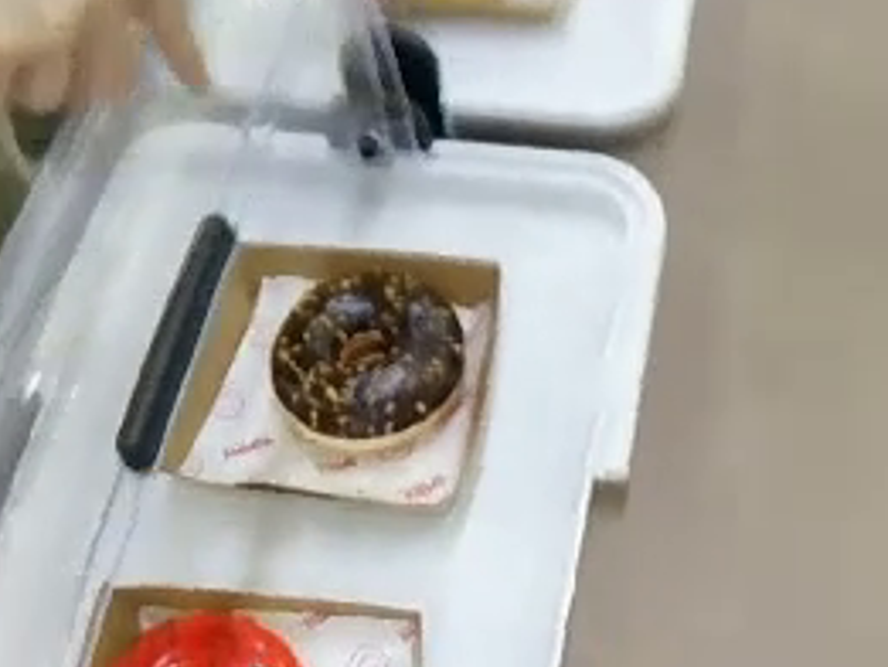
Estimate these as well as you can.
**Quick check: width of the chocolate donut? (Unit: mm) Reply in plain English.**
Side to side, the width of the chocolate donut is about 90 mm.

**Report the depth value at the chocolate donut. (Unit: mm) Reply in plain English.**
The chocolate donut appears at a camera distance of 576 mm.

